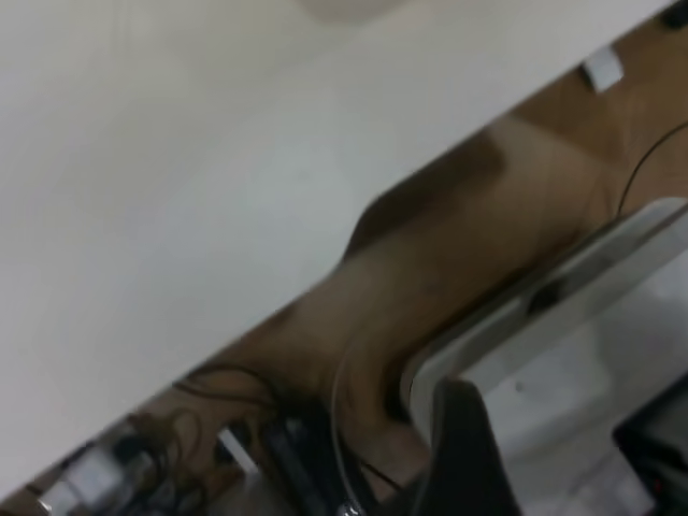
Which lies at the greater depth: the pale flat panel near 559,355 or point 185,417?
Point 185,417
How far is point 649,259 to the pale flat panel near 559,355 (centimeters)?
16.6 cm
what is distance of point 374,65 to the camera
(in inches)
17.2 in
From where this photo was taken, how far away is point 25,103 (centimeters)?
41.9 cm
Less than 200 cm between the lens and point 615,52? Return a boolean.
True
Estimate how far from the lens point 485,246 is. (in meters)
1.236 m
